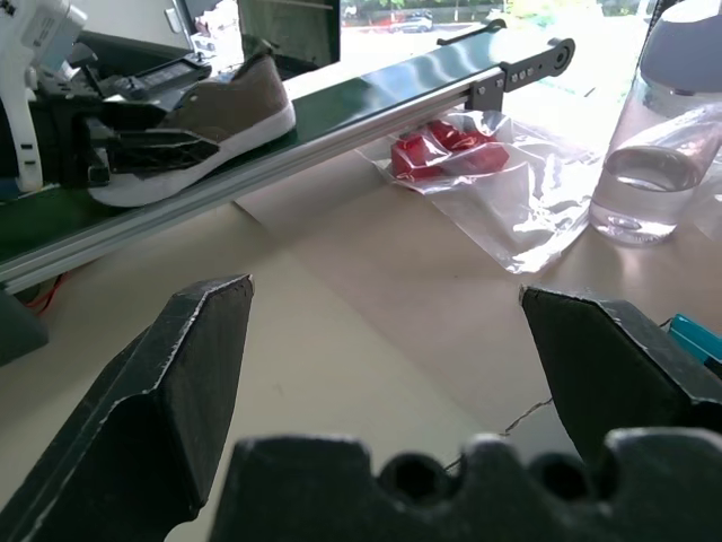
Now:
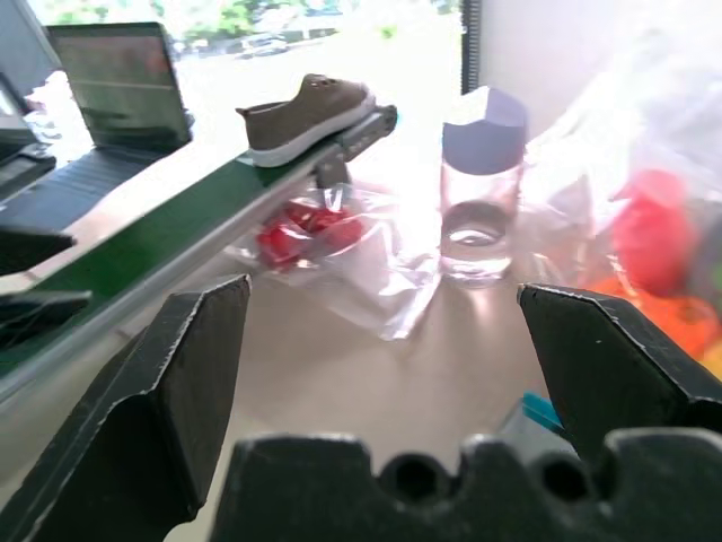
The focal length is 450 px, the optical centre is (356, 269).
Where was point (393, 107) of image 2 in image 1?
[570, 42]
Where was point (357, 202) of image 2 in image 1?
[508, 131]
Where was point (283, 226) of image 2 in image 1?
[424, 138]
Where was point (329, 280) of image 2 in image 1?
[464, 200]
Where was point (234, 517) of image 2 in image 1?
on the gripper
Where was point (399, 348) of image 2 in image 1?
[527, 282]
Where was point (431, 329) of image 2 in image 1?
[568, 271]
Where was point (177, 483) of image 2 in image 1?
on the gripper
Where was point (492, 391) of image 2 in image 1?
hidden
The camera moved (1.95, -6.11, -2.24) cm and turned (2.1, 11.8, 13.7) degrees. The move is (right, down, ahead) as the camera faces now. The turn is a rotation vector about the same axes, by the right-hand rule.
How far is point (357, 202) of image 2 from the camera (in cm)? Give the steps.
In image 1: (508, 131)
Lens distortion: small
With the camera's turn undone = (508, 131) rotated by (-2.1, -11.8, -13.7) degrees = (377, 134)
Shift in y = 134 - 202 = -68 px
Pixels from centre = 134 - 269 = -135 px
Depth = (focal length * move down - pixels from centre * move ahead) / shift = (450 * (-6.11) - (-135) * (-2.24)) / (-68) = (-2749.5 - 302.4) / (-68) = -3051.9 / (-68) = 44.9 cm
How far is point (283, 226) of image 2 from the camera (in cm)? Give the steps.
In image 1: (424, 138)
Lens distortion: small
With the camera's turn undone = (424, 138) rotated by (-2.1, -11.8, -13.7) degrees = (301, 155)
Shift in y = 155 - 226 = -71 px
Pixels from centre = 155 - 269 = -114 px
Depth = (focal length * move down - pixels from centre * move ahead) / shift = (450 * (-6.11) - (-114) * (-2.24)) / (-71) = (-2749.5 - 255.36) / (-71) = -3004.86 / (-71) = 42.3 cm
